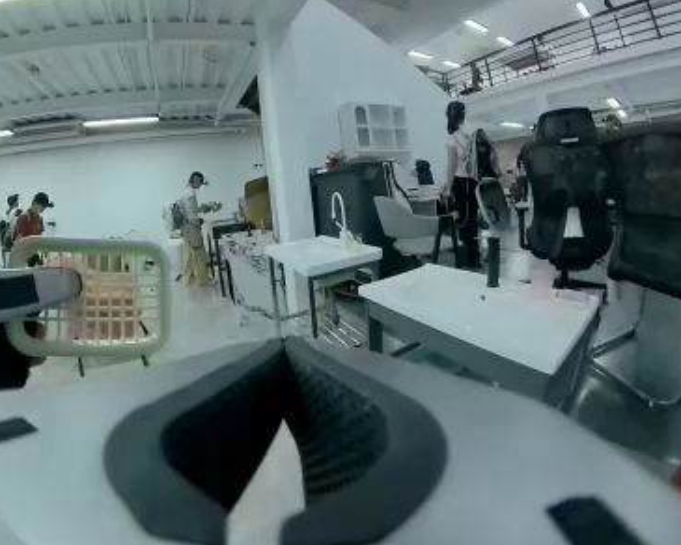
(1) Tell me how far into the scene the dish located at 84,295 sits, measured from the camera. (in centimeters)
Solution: 16
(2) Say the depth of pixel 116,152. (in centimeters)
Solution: 359
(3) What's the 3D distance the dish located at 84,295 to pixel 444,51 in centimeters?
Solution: 907
